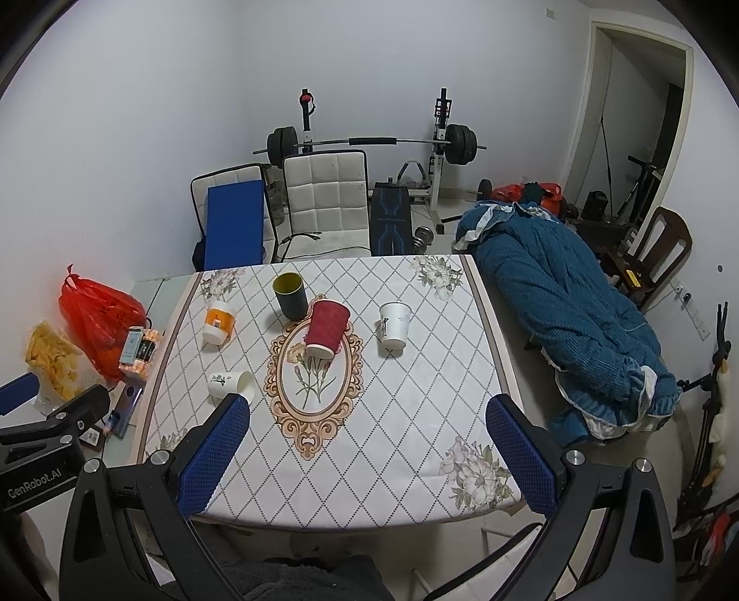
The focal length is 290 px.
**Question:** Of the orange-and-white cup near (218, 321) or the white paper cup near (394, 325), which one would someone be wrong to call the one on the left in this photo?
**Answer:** the white paper cup

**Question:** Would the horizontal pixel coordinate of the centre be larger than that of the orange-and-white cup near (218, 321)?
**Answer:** yes

